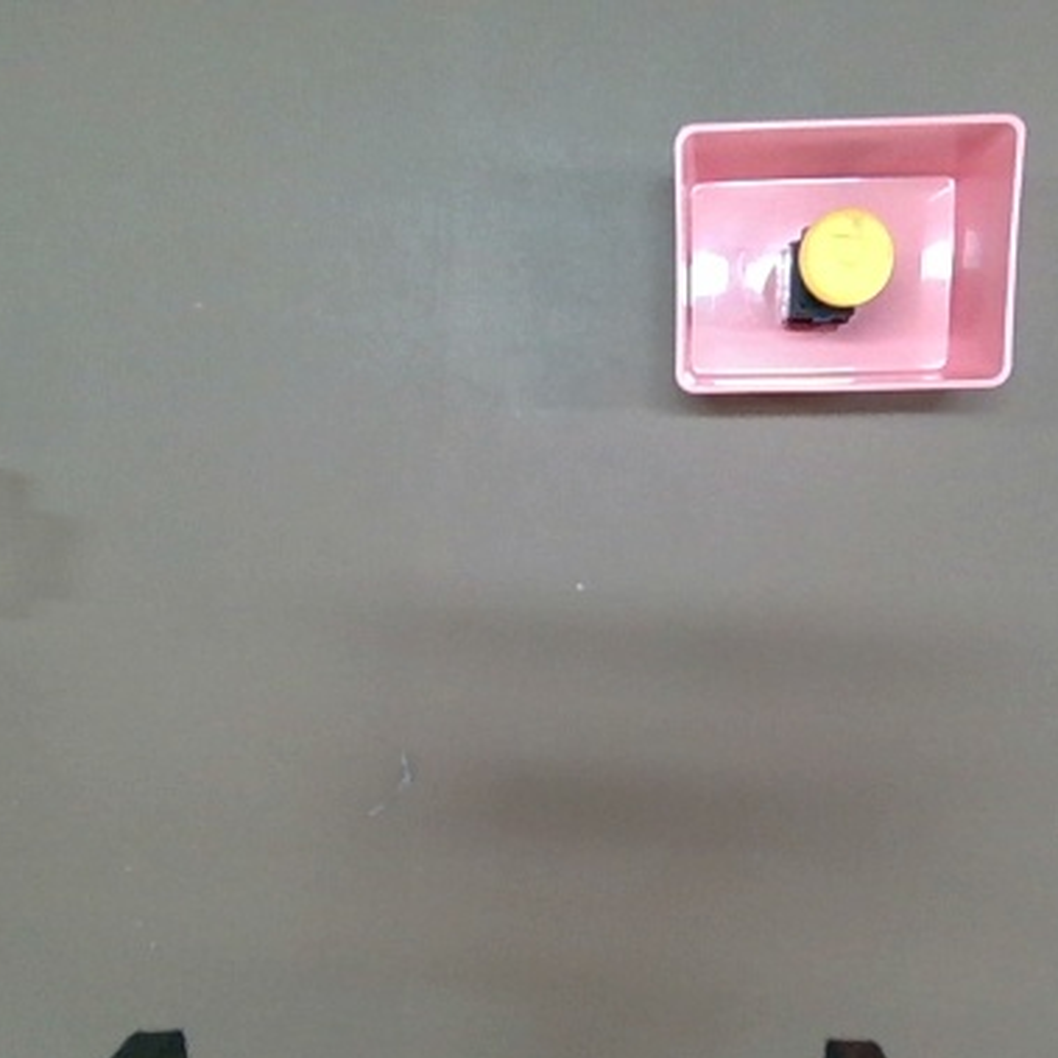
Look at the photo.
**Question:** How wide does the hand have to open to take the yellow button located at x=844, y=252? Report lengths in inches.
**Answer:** 1.6 inches

